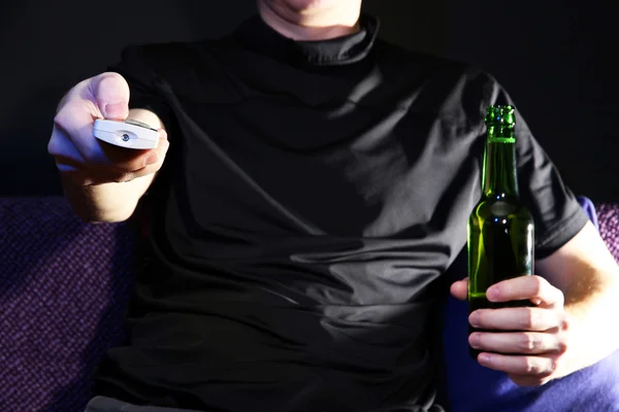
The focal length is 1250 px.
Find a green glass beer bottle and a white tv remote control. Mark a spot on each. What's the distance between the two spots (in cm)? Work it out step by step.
Green glass beer bottle: at (498, 218), depth ≈ 109.3 cm
White tv remote control: at (126, 134), depth ≈ 96.2 cm
Offset in the image plane ≈ 31.3 cm
Depth offset = 109.3 − 96.2 = 13.1 cm
Total distance = √(offset in the image plane² + depth offset²) = √(31.3² + 13.1²) = 33.9 cm
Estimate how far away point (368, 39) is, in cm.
138.7
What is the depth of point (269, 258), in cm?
122.9
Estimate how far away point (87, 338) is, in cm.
141.4
